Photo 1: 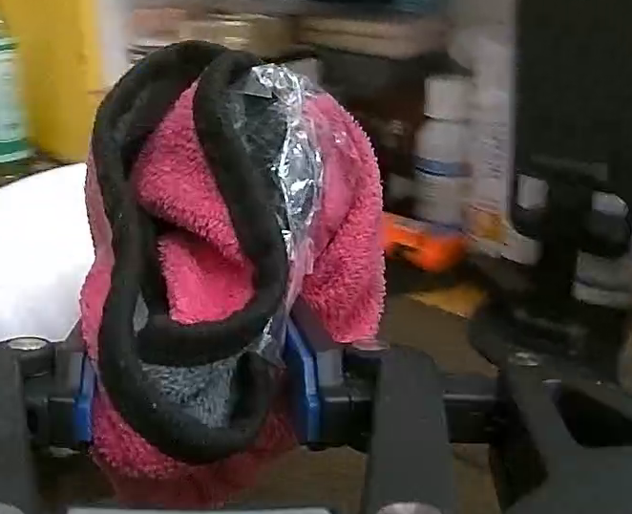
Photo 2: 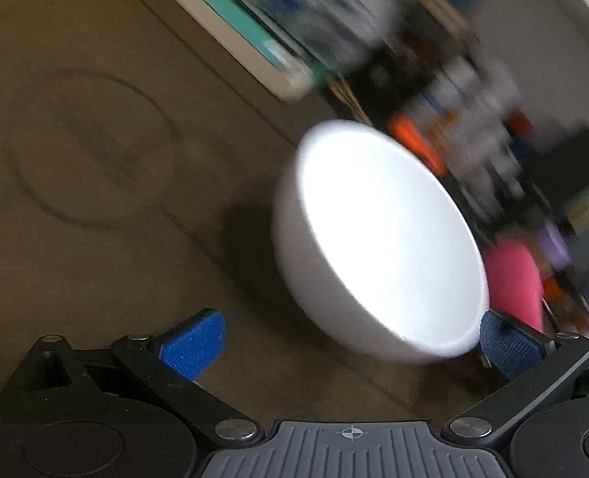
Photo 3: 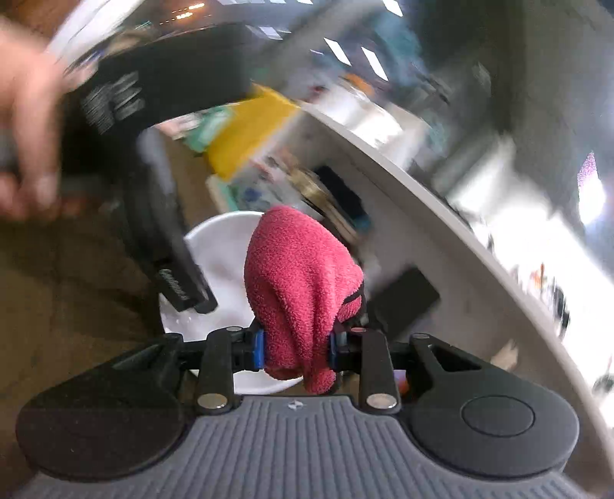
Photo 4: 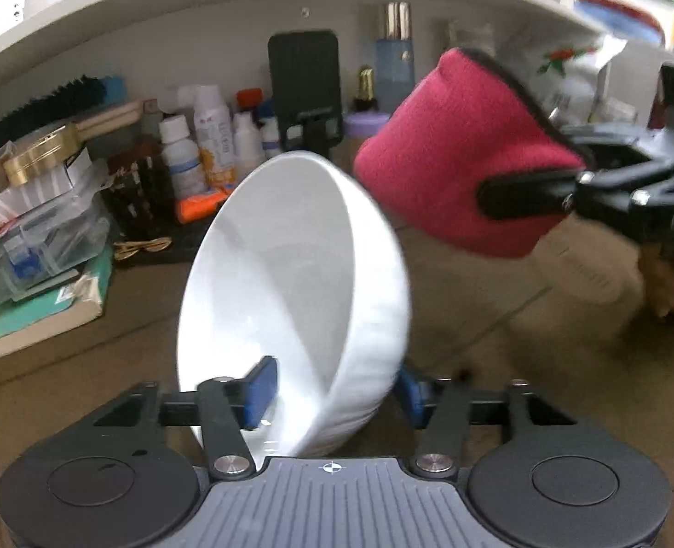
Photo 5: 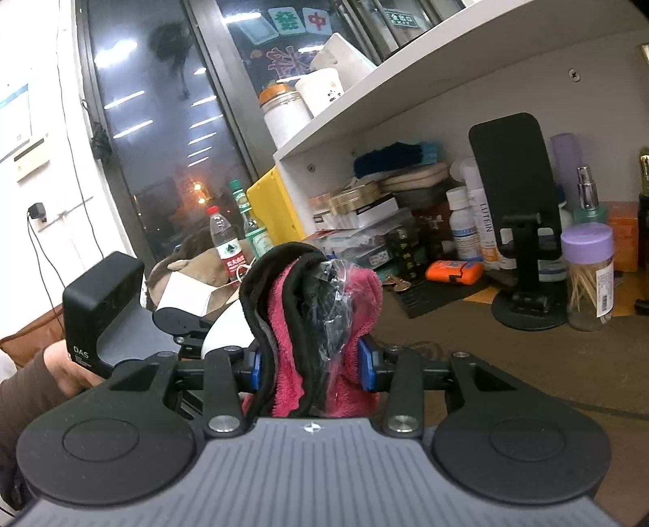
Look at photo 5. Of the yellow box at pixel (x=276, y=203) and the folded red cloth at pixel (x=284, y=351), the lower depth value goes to the folded red cloth.
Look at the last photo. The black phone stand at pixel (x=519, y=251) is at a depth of 0.206 metres.
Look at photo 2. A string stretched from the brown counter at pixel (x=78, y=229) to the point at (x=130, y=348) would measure 0.091 metres.
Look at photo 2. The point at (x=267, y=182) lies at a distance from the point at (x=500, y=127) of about 0.269 metres.
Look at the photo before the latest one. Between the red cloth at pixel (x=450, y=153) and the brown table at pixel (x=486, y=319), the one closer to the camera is the red cloth.
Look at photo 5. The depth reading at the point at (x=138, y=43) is 0.854 metres.
